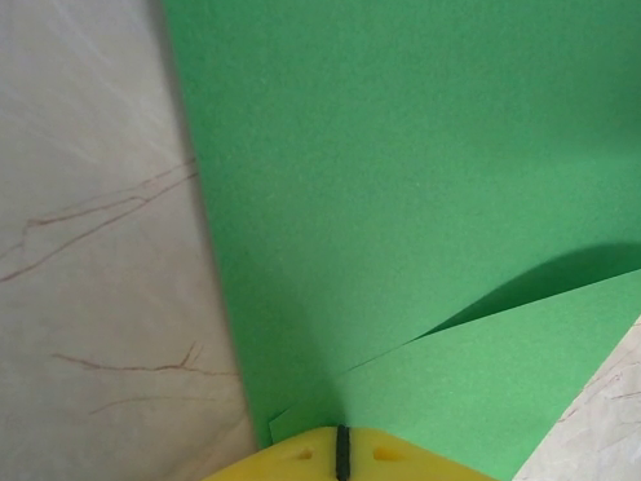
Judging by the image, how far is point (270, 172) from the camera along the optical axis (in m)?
0.070

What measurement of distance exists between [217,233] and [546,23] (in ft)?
0.214

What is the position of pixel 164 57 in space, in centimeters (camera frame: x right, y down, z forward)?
(-1.8, -2.1, 5.9)

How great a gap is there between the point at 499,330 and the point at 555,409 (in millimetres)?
39

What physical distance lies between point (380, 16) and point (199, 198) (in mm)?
35

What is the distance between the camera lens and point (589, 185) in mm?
104

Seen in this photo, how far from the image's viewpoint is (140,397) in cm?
7.1

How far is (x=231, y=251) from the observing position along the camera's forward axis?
7.1 cm

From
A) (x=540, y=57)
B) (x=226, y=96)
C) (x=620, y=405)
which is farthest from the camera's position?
(x=620, y=405)

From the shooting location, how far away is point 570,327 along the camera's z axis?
0.381ft

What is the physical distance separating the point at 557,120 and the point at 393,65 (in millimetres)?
39

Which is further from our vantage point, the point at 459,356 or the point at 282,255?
the point at 459,356

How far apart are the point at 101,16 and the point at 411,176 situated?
4.8 cm

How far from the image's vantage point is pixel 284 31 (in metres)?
0.065

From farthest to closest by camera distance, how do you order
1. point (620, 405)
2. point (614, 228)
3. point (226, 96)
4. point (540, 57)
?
point (620, 405)
point (614, 228)
point (540, 57)
point (226, 96)

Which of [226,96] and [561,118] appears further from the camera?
[561,118]

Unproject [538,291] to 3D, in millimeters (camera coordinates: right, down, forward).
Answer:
(47, 11, 106)

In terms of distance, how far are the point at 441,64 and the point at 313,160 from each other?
26 millimetres

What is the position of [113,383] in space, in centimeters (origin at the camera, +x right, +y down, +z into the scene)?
(-2.8, 1.9, 6.8)

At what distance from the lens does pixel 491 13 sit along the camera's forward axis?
8.0cm

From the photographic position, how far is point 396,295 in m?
0.088

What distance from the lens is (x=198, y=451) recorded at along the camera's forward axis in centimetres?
7.8
